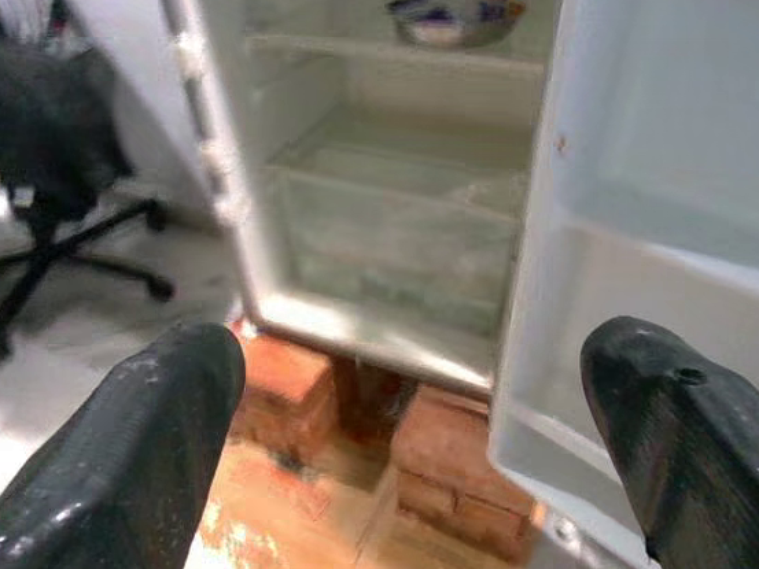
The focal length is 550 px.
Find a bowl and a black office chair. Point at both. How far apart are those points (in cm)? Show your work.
Bowl: at (453, 14), depth ≈ 59.4 cm
Black office chair: at (50, 158), depth ≈ 91.6 cm
Difference across the image ≈ 63.5 cm
Depth difference = 91.6 − 59.4 = 32.2 cm
Total distance = √(difference across the image² + depth difference²) = √(63.5² + 32.2²) = 71.2 cm
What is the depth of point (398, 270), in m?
0.832
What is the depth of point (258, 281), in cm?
86.1
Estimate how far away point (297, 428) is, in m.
0.888
